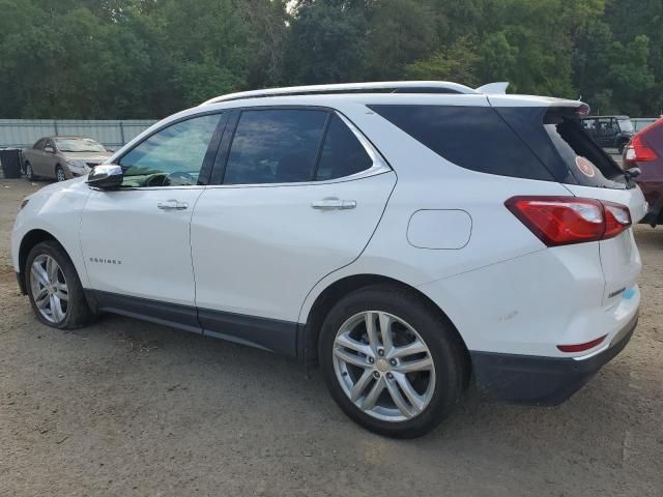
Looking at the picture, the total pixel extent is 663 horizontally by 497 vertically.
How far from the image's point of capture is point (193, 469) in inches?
110

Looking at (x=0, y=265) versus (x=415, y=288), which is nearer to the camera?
(x=415, y=288)

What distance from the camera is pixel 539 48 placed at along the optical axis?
44.8 meters

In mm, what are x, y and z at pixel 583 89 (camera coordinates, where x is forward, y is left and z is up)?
(50938, -22011, 13875)

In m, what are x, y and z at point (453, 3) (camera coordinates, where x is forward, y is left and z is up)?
(40.16, -8.37, 16.85)

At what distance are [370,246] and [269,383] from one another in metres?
1.33

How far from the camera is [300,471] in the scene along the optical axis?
2.77 m

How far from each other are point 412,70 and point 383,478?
118ft

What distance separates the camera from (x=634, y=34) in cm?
5194

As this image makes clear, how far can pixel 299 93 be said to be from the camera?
11.4 ft

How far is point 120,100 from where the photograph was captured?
34.2m

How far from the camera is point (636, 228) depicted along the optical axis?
8461 millimetres

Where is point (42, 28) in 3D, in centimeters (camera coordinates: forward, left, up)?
(2989, 1477, 1127)

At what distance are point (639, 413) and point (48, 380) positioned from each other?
11.7ft

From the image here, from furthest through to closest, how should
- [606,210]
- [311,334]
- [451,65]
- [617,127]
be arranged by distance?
[451,65], [617,127], [311,334], [606,210]

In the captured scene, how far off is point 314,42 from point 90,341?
113 ft

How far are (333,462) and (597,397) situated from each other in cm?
169

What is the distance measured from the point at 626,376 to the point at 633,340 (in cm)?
67

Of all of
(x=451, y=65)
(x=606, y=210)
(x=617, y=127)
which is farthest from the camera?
(x=451, y=65)

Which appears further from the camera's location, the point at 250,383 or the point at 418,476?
the point at 250,383

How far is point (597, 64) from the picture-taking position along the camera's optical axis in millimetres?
50344

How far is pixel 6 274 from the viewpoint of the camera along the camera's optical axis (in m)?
6.25
